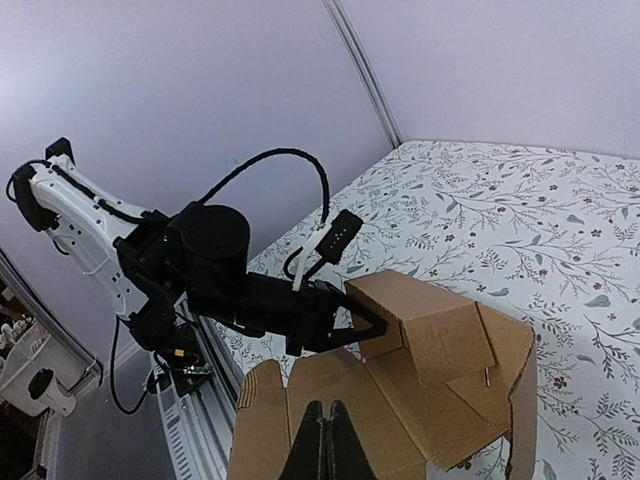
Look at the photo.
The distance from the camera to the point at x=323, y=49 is 80.9 centimetres.
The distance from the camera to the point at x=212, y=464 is 36.3 centimetres.
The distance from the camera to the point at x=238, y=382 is 47.6 centimetres.
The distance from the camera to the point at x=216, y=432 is 40.9 centimetres.
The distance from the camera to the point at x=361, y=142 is 93.4 centimetres.
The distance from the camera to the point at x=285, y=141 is 81.6 centimetres.
